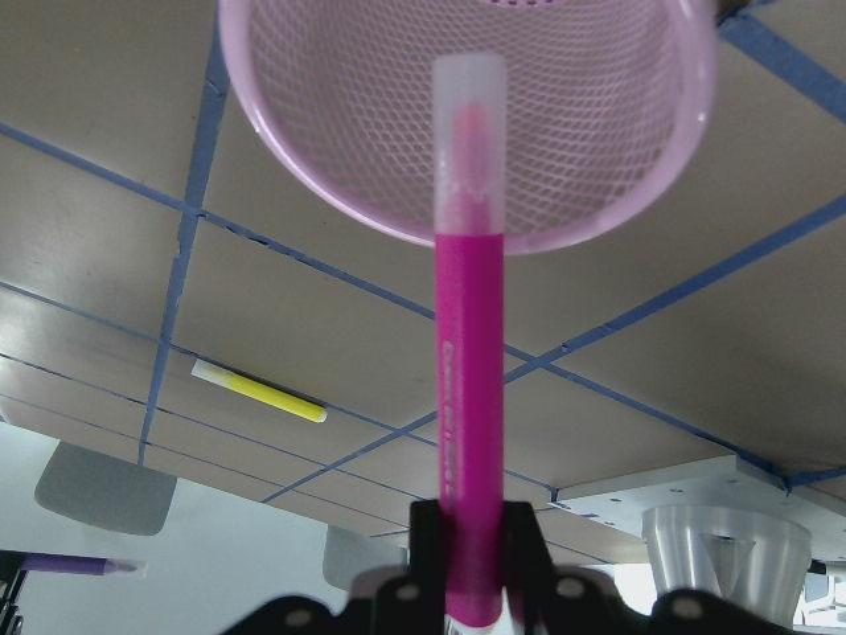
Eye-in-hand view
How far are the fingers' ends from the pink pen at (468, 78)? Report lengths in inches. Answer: 4.4 in.
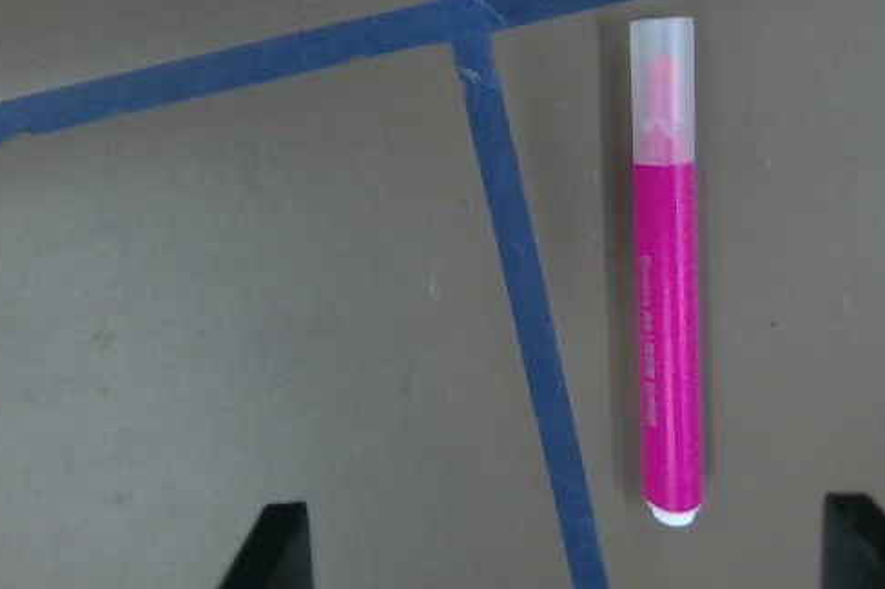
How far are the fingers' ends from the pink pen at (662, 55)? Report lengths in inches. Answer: 4.3 in.
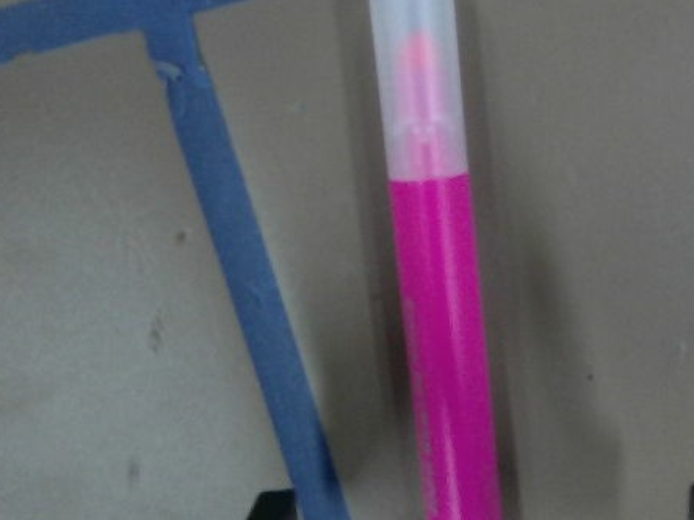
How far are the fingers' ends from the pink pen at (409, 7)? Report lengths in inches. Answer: 4.2 in.
